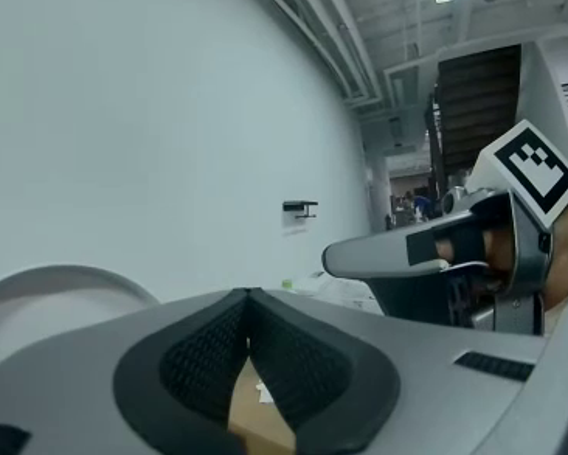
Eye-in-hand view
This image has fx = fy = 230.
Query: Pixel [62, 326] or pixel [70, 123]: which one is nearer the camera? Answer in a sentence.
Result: Pixel [62, 326] sits closer.
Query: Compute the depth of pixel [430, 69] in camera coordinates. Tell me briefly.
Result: 2.42 m.
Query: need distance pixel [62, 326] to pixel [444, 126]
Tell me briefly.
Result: About 4.40 m.
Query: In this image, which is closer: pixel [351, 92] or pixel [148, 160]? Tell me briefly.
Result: pixel [148, 160]
